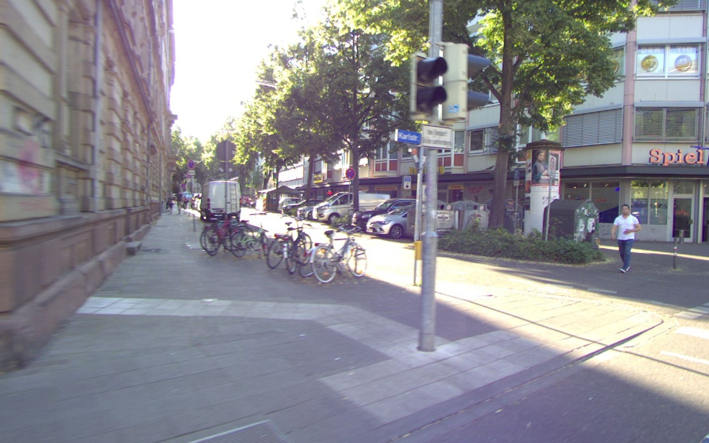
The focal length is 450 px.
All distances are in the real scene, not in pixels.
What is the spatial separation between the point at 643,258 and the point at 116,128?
1498 cm

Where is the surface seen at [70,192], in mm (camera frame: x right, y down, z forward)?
(-4249, -422, 6765)

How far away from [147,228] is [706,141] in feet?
84.9

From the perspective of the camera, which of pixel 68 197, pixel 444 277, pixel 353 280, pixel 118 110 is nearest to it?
pixel 68 197

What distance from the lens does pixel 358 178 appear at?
25.0 metres

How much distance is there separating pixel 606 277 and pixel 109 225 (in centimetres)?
1059

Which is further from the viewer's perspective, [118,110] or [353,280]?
[118,110]

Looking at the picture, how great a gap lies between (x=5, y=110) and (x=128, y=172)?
11519 mm

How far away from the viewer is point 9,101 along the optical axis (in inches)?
152

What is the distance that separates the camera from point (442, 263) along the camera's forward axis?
11.2 metres

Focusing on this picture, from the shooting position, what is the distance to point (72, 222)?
561 cm

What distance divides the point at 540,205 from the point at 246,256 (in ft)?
41.0

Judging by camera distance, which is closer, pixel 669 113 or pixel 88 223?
pixel 88 223

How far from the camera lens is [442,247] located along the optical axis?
15.0 meters

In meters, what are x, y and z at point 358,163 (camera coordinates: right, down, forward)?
(0.24, -3.15, 25.16)

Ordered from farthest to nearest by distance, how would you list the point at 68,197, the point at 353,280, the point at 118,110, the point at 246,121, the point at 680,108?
1. the point at 246,121
2. the point at 680,108
3. the point at 118,110
4. the point at 353,280
5. the point at 68,197

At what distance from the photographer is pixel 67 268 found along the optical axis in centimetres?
585

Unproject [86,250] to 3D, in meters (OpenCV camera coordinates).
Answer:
(-4.18, 0.43, 7.07)

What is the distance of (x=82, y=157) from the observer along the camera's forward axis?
23.4 feet

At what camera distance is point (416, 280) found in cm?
837

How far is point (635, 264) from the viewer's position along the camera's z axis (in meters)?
12.3

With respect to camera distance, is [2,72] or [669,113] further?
[669,113]

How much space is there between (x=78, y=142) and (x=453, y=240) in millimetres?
10912
